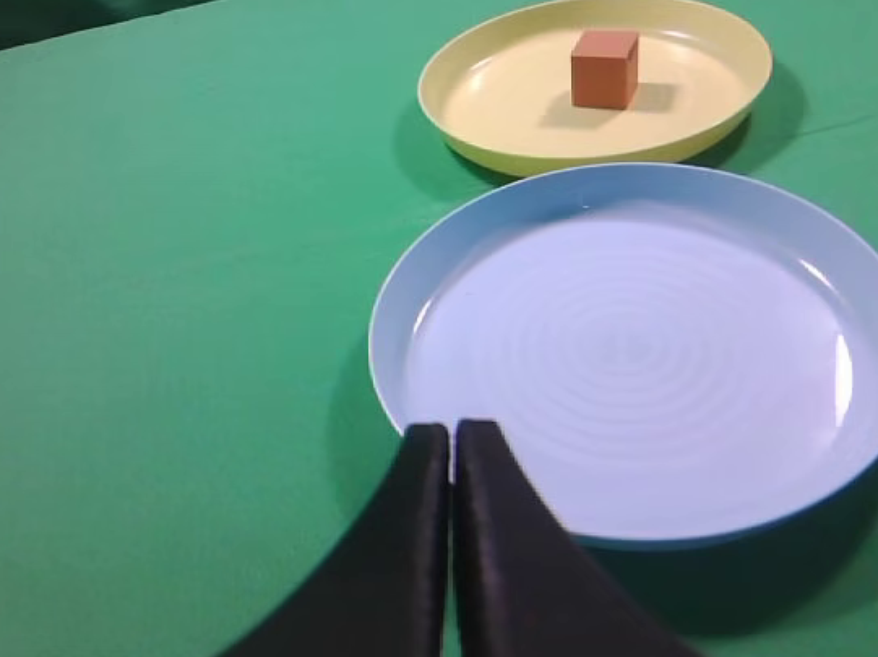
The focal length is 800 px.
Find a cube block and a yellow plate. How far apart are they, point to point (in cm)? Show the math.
Cube block: pixel (604, 70), depth ≈ 45.0 cm
Yellow plate: pixel (490, 135), depth ≈ 46.0 cm
Gap across the image ≈ 7.2 cm
Depth gap = 46.0 - 45.0 = 1.0 cm
Straight-line distance = √(gap across the image² + depth gap²) = √(7.2² + 1.0²) = 7.3 cm
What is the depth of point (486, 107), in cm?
48.4
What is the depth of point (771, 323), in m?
0.316
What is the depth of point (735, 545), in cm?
25.5
